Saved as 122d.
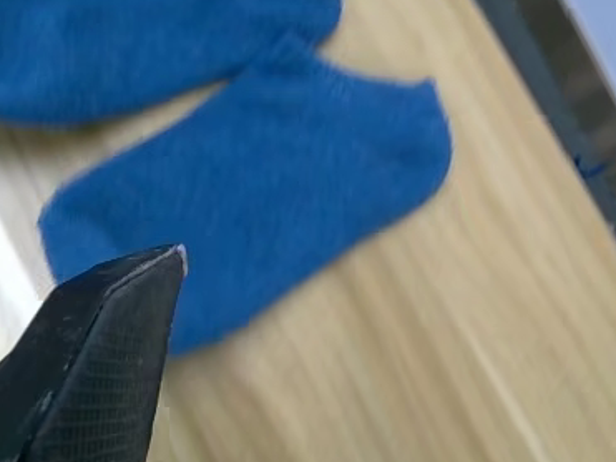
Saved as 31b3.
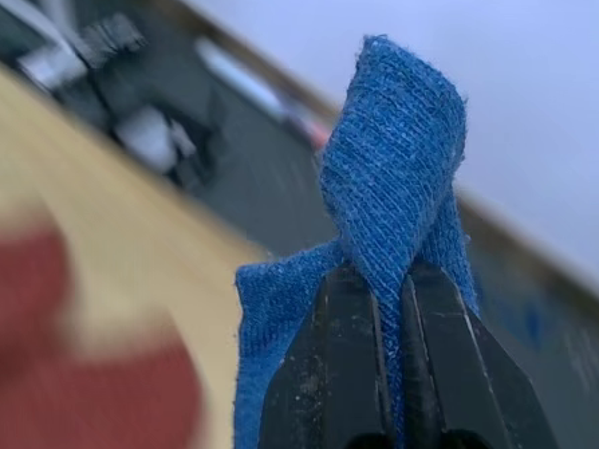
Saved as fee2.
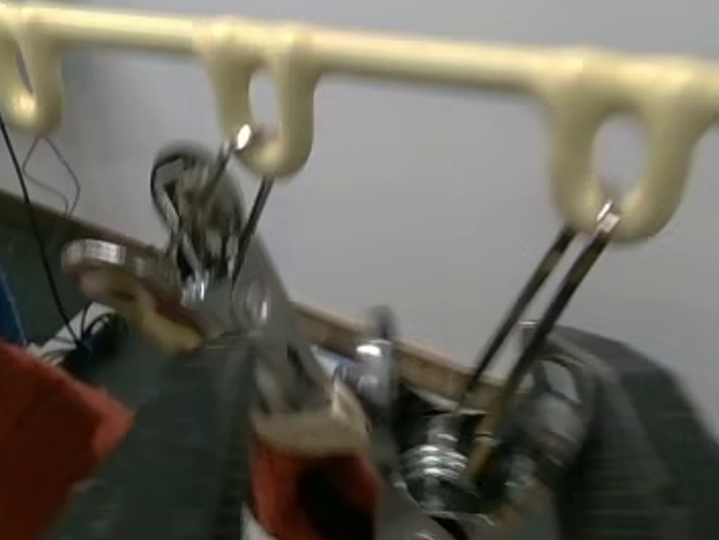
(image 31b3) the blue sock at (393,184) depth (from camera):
3.4 inches.
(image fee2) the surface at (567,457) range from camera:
3.5 inches.
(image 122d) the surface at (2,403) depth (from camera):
2.6 inches.
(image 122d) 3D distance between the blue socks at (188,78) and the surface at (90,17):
1.6 inches.
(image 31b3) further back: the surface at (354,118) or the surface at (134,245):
The surface at (134,245).
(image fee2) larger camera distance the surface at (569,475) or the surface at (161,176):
The surface at (161,176).
